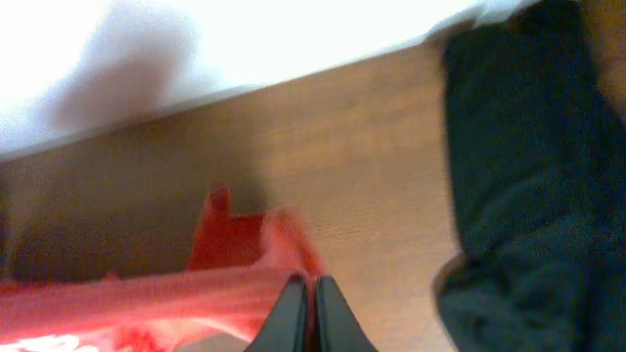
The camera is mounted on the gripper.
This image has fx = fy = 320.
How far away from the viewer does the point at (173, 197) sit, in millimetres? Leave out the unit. 486
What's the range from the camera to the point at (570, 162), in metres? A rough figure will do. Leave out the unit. 0.36
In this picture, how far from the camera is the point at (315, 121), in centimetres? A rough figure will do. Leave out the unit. 46
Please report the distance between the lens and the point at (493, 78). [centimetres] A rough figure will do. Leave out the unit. 39
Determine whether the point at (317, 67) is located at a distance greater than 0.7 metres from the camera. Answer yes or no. No.
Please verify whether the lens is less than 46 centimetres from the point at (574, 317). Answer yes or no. Yes.
